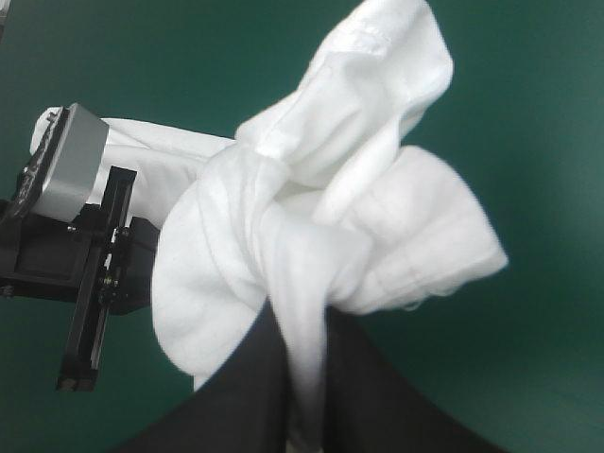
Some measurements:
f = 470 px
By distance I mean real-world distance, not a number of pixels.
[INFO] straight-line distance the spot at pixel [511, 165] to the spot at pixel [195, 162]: 9.3 inches.
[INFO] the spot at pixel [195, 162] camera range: 14.6 inches.
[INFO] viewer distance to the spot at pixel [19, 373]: 20.8 inches.
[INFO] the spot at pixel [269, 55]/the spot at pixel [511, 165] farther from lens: The spot at pixel [269, 55].
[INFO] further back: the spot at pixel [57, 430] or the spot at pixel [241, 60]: The spot at pixel [57, 430].
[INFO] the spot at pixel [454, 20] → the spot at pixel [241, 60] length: 6.5 inches.
